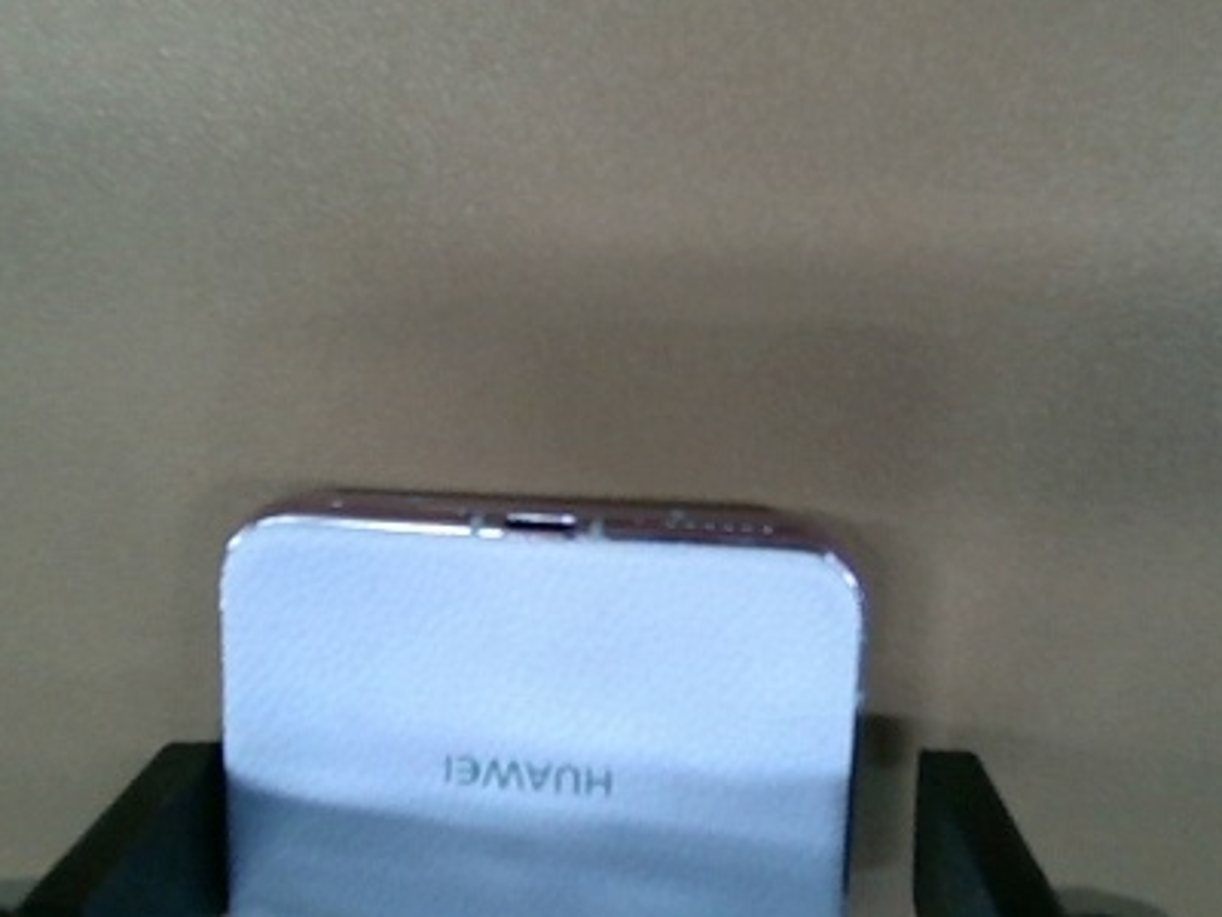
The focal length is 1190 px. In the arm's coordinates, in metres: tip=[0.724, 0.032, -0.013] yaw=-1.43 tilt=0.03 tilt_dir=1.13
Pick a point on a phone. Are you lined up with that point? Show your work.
Phone: pixel (536, 741)
Spot straight below the gripper: (583, 780)
Gap right in the image ≈ -0.004 m
Gap up in the image ≈ 0.017 m
Image right, in the arm's axes = (cos(yaw), sin(yaw)) = (cos(-1.43), sin(-1.43)) = (0.140, -0.990)
Image up, in the arm's axes = (-sin(yaw), cos(yaw)) = (0.990, 0.140)
Move = gap right * image right + gap up * image up = -0.004 * (0.140, -0.990) + 0.017 * (0.990, 0.140) = (0.016, 0.006) m
New position = tip + move = (0.724, 0.032) + (0.016, 0.006) = (0.740, 0.038) m
Distance to move = sqrt(0.016^2 + 0.006^2) = 0.017 m
Lined up (within 0.02 m)? 0.017 < 0.02, so yes
